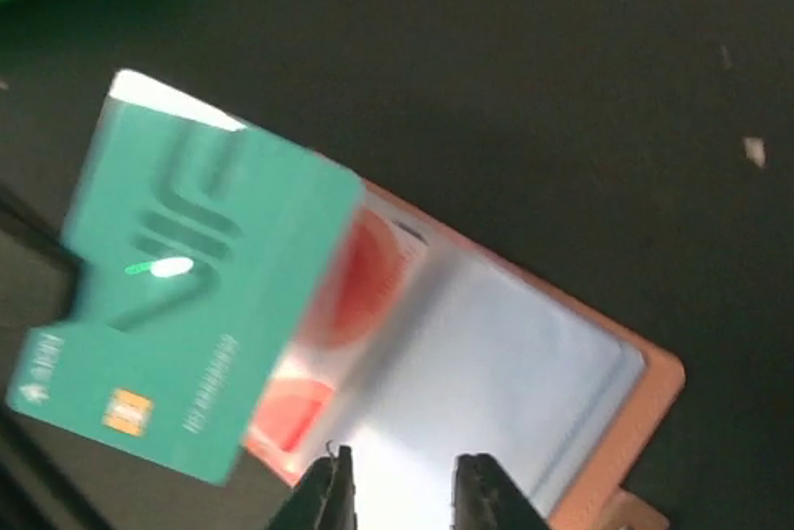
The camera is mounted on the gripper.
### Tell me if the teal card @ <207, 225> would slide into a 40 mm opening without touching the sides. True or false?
False.

